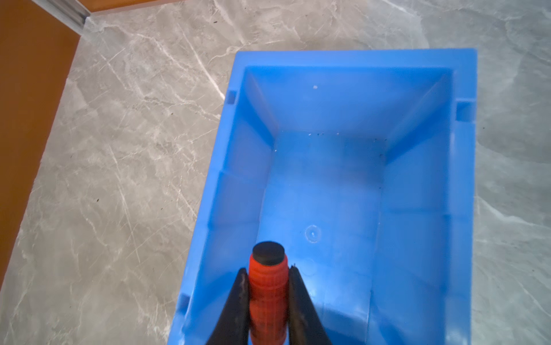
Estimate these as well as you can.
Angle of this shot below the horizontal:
73 degrees
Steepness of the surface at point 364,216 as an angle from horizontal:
1 degree
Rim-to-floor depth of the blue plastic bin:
0.108m
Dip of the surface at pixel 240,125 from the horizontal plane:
87 degrees
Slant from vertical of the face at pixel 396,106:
1 degree
